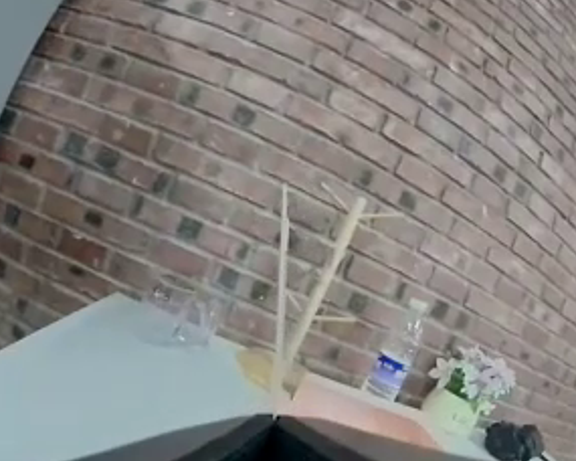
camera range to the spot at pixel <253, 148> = 22.3 in.
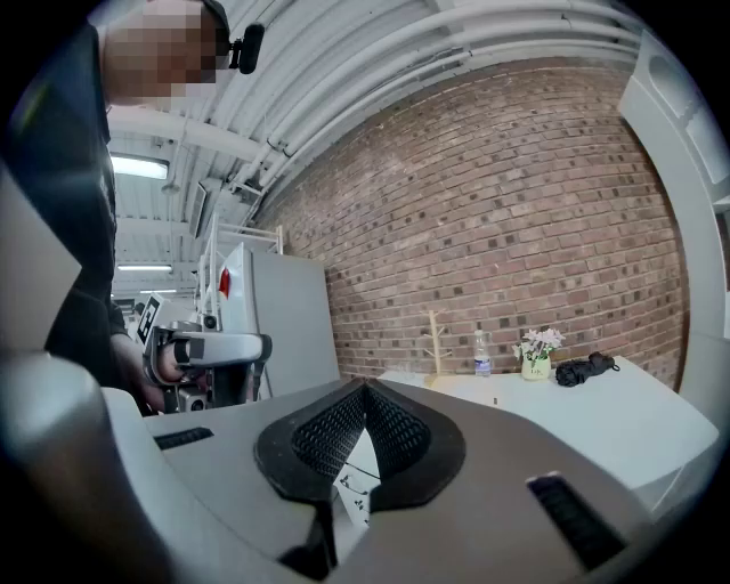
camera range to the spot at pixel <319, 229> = 50.5 in.
